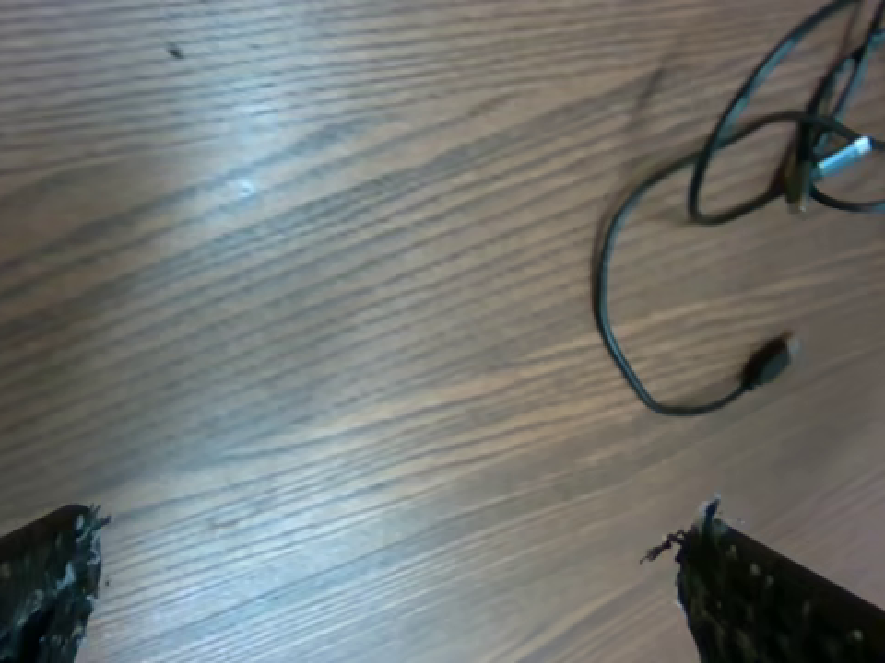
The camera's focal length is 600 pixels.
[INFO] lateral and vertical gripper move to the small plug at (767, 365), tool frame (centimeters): right: 21.4; down: 9.7
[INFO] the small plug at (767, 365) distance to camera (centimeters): 34.4
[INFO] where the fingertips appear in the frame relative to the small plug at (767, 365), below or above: below
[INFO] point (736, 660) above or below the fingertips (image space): below
